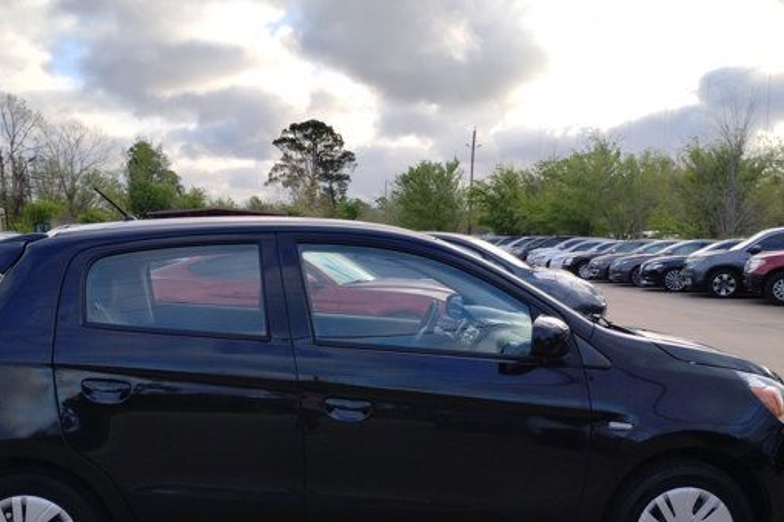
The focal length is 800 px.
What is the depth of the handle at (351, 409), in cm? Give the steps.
Edges: (325, 408), (371, 413)
Physical size ≈ 16.5 cm
Size in the image = √((371 - 325)² + (413 - 408)²) = 46 px
Depth = focal length · physical size / size in the image = 800 · 16.5 / 46 = 287.0 cm
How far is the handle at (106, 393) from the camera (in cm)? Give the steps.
Edges: (81, 391), (131, 393)
Physical size ≈ 17.7 cm
Size in the image = √((131 - 81)² + (393 - 391)²) = 50 px
Depth = focal length · physical size / size in the image = 800 · 17.7 / 50 = 283.2 cm
